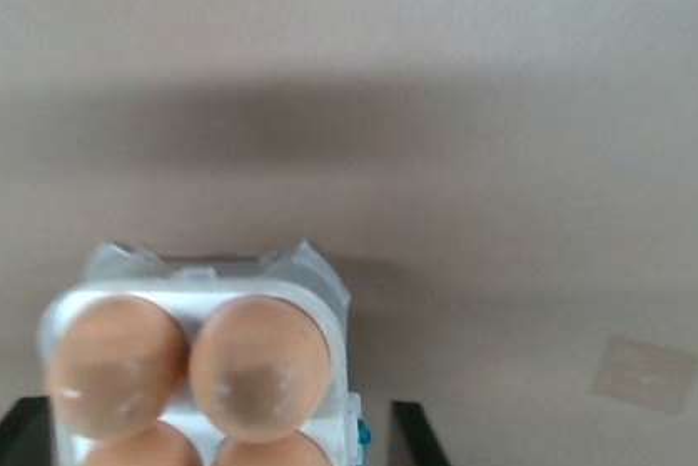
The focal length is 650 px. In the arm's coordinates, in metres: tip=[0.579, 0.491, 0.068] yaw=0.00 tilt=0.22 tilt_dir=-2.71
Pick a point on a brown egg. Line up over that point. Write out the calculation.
Brown egg: pixel (261, 359)
Going straight down, the gripper lands at: (241, 386)
Offset right in the picture ≈ 0.004 m
Offset up in the picture ≈ 0.006 m
Picture right, in the arm's axes = (cos(yaw), sin(yaw)) = (cos(0.00), sin(0.00)) = (1.000, 0.000)
Picture up, in the arm's axes = (-sin(yaw), cos(yaw)) = (0.000, 1.000)
Move = offset right × picture right + offset up × picture up = 0.004 × (1.000, 0.000) + 0.006 × (0.000, 1.000) = (0.004, 0.006) m
Goal = tip + move = (0.579, 0.491) + (0.004, 0.006) = (0.583, 0.497) m
Length of the move = √(0.004² + 0.006²) = 0.007 m
Lined up before moving (within 0.02 m)? 0.007 < 0.02, so yes
